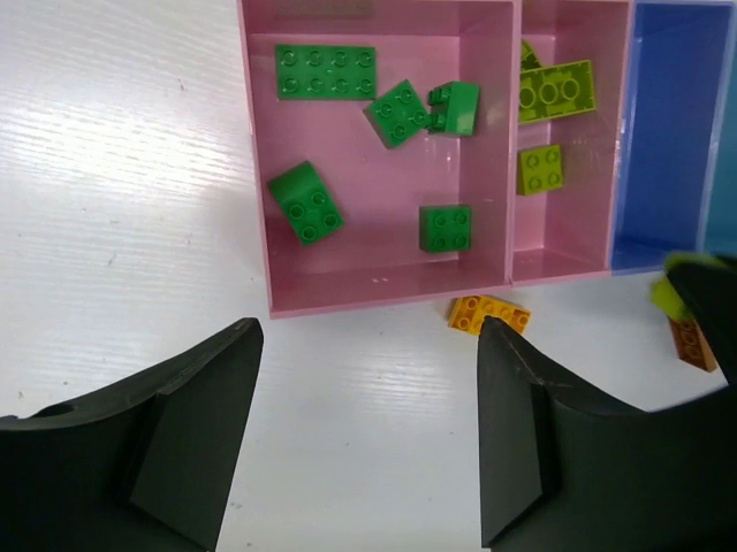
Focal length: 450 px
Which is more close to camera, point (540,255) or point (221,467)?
point (221,467)
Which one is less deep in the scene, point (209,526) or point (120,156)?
point (209,526)
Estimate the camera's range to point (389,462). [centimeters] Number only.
38.3
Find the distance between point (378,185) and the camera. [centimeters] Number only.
32.1
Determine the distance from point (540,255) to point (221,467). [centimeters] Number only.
29.2
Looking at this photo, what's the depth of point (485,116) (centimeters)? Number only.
28.6
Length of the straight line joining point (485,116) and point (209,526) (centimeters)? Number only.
26.7
